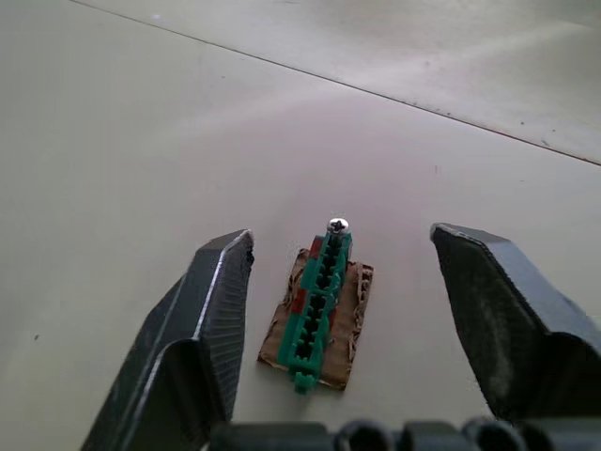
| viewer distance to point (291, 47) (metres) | 0.209 |
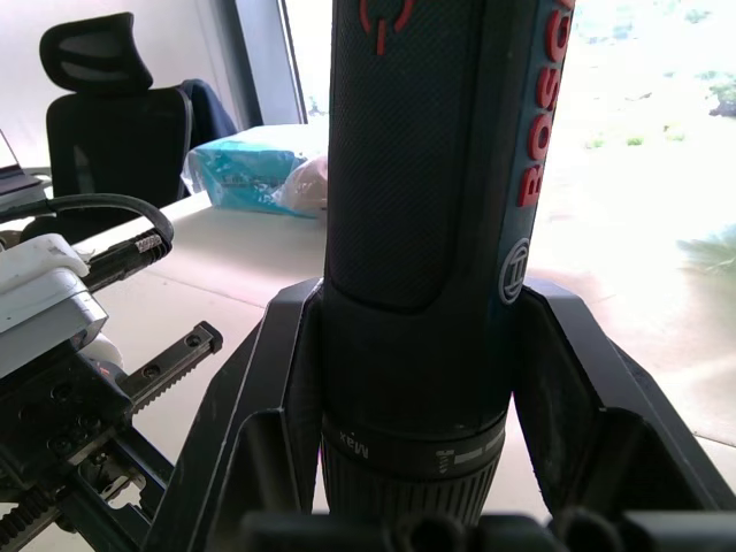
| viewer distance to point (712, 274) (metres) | 0.343 |
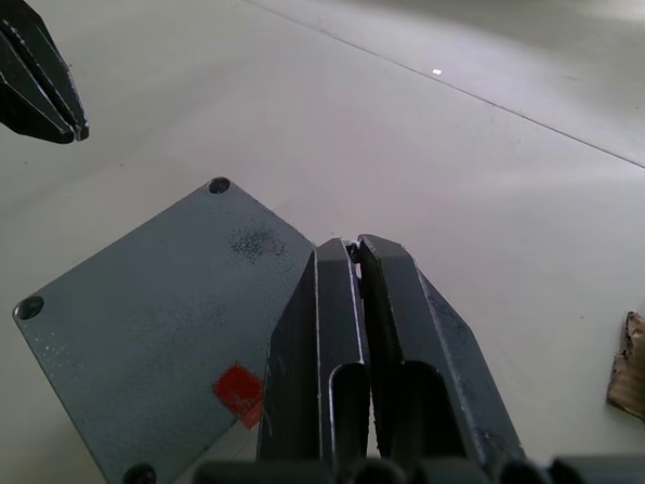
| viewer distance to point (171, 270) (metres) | 0.123 |
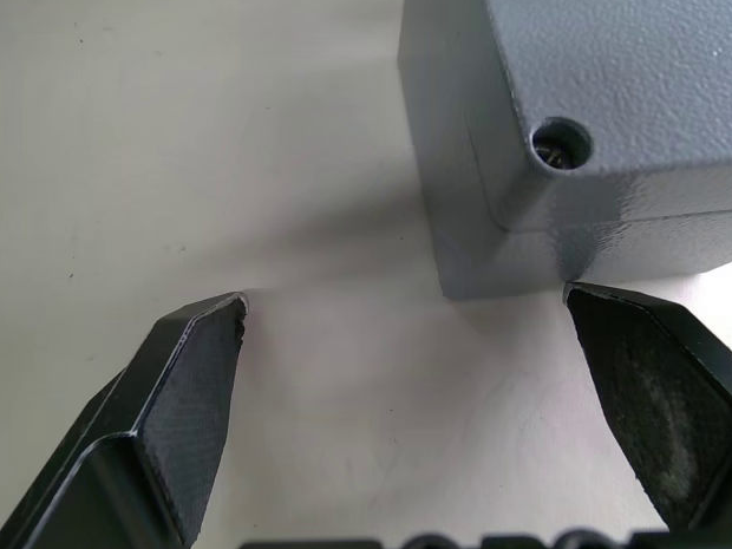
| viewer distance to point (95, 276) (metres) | 0.113 |
